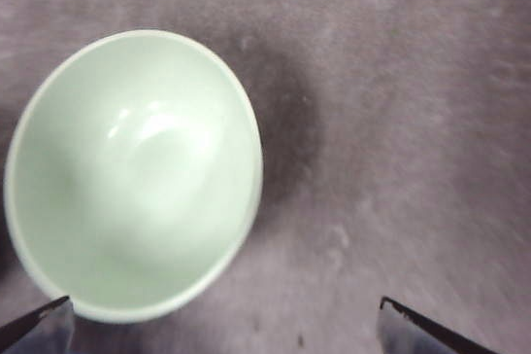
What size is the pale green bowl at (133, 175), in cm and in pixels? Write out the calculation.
Actual size ≈ 13.9 cm
Edge pixels: (133, 31), (133, 320)
Size in pixels = 320 − 31 = 289 px
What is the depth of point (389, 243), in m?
0.220
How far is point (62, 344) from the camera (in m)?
0.119
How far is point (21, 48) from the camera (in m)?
0.307
